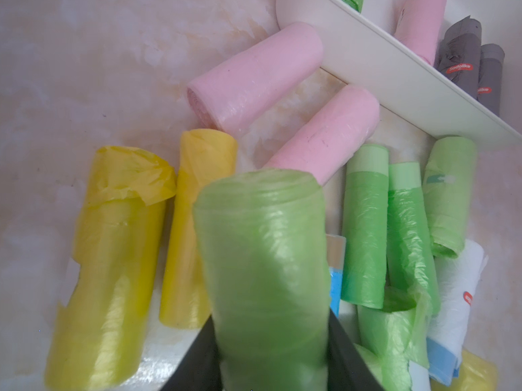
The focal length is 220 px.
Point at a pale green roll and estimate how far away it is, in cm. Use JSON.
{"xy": [450, 168], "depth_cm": 26.1}
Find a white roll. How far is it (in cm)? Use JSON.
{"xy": [459, 271], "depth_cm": 24.3}
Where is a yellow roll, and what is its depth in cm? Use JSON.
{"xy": [102, 314], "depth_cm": 13.0}
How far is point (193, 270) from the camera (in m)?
0.15
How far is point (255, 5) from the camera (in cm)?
24.5
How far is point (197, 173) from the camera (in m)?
0.16
